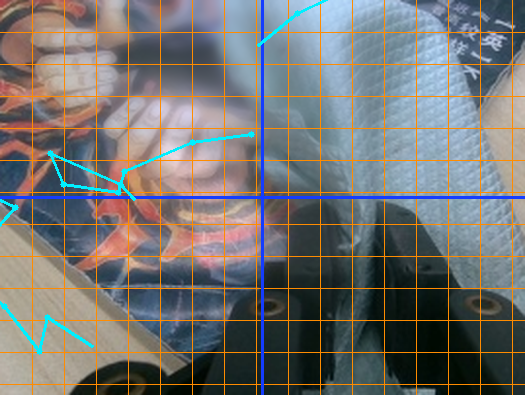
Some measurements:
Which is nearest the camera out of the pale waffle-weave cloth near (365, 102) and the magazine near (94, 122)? The pale waffle-weave cloth.
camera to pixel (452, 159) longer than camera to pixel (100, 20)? No.
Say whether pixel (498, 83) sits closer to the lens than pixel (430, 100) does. No.
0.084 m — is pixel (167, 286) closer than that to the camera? No.
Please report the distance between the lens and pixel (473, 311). Approx. 0.062 m.
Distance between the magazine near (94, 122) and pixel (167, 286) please Approx. 0.057 m.
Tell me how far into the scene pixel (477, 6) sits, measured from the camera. Approx. 0.148 m.
